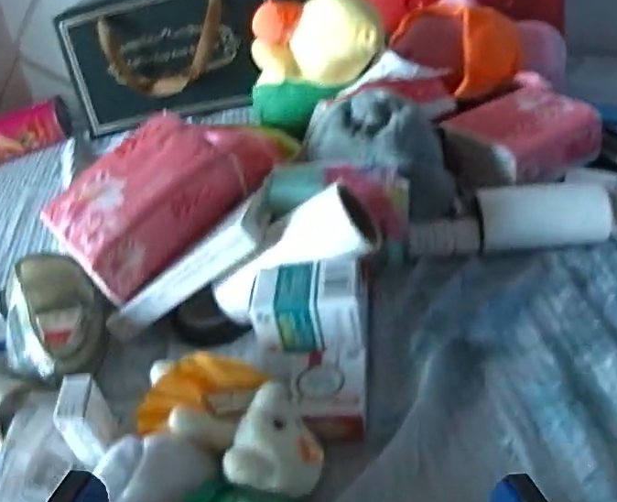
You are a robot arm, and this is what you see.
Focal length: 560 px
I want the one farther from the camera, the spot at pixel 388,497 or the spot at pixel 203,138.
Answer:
spot at pixel 203,138
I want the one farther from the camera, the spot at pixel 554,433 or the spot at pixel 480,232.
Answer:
spot at pixel 480,232
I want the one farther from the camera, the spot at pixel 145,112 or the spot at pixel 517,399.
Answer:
spot at pixel 145,112
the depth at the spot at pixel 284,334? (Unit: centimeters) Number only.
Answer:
30.1
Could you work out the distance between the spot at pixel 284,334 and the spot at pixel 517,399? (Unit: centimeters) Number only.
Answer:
13.3
